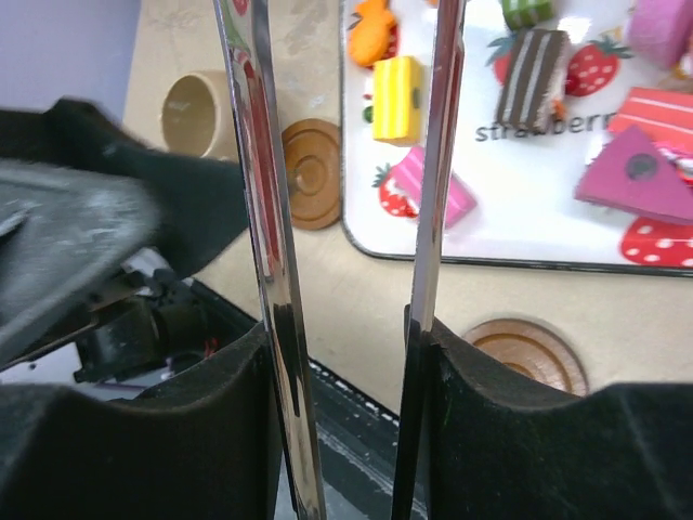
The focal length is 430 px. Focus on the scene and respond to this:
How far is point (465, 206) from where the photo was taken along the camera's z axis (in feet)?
1.074

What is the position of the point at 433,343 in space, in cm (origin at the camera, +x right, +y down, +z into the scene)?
(1.9, 1.9, 10.3)

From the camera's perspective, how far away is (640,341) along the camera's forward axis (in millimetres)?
298

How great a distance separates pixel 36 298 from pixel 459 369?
0.106 m

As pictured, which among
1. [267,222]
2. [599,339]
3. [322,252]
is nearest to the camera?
[267,222]

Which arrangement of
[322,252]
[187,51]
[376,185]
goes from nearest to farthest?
[376,185] → [322,252] → [187,51]

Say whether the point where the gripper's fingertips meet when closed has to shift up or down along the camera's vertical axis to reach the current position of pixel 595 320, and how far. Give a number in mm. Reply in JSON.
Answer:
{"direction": "down", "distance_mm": 24}

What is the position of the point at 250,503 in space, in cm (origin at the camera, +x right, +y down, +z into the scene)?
(-2.0, 4.6, 8.1)

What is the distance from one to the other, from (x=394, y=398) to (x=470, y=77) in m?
0.291

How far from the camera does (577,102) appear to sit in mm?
301

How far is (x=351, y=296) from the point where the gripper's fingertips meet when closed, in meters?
0.274

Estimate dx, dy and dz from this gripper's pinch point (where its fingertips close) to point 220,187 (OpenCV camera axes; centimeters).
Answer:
(-5.7, -5.0, 3.5)

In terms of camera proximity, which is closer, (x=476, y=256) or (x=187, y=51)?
(x=476, y=256)

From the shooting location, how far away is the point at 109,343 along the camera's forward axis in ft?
1.336

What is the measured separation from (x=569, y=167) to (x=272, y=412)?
0.294 meters

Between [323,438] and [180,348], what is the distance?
0.191 metres

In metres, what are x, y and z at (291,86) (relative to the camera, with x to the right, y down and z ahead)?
(-0.064, -0.185, 0.436)

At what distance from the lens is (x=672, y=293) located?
0.937 feet

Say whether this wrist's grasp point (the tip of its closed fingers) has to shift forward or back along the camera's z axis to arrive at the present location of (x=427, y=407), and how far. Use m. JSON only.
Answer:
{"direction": "back", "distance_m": 0.050}

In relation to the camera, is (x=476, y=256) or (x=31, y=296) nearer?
(x=31, y=296)

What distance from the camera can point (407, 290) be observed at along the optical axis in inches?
15.32

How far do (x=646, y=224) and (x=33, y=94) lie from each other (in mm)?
687

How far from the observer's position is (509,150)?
32.9 centimetres

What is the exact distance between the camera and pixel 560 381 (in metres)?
0.317

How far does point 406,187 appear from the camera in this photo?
34.7cm

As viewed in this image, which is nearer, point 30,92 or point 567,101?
point 567,101

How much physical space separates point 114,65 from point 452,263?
56.5cm
